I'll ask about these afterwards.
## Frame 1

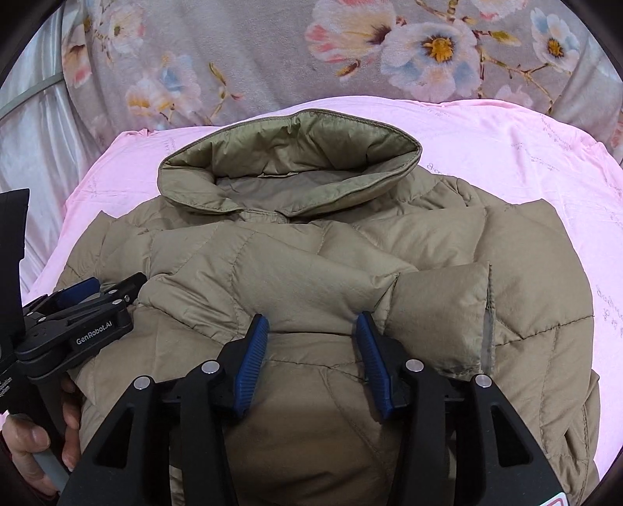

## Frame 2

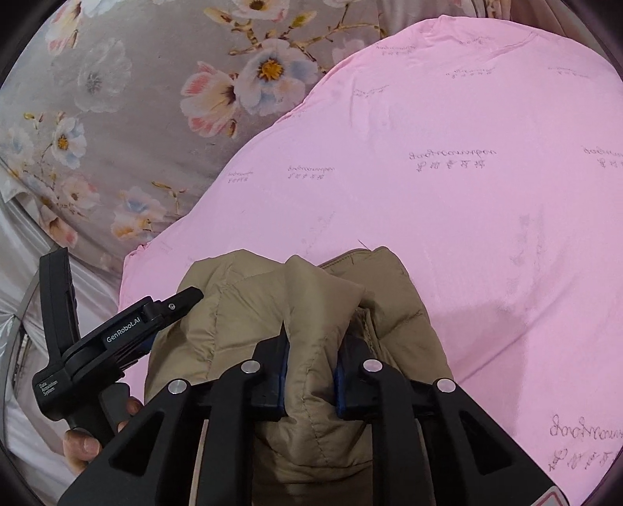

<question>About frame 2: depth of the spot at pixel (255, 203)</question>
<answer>approx. 43.2 cm</answer>
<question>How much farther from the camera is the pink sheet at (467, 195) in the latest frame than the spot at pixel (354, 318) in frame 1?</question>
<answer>5.7 cm</answer>
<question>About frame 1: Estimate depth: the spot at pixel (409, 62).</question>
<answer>approx. 32.4 cm</answer>
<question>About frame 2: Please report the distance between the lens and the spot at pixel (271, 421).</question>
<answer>approx. 6.9 cm</answer>
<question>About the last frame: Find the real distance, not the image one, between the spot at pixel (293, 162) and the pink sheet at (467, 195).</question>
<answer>approx. 31.4 cm</answer>
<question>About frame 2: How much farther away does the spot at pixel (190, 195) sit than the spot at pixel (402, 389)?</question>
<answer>approx. 61.9 cm</answer>
